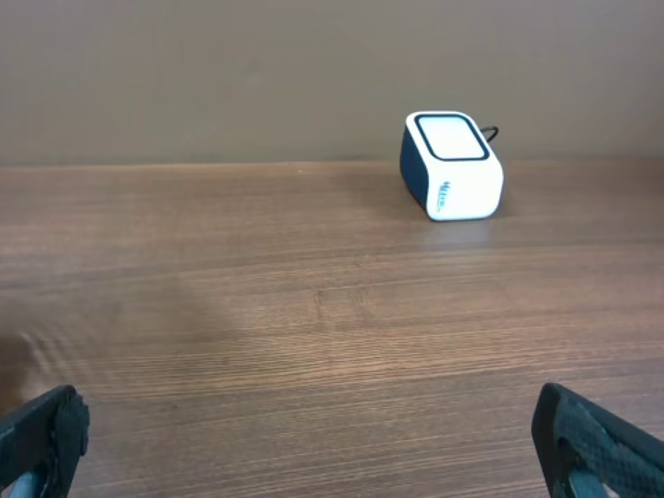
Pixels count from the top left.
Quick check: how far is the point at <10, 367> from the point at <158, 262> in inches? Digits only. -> 6
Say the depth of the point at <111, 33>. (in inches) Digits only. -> 20
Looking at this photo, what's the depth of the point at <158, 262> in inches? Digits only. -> 16
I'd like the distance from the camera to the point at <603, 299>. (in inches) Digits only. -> 16
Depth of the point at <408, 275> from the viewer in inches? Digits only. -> 17
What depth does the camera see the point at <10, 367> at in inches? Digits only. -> 12
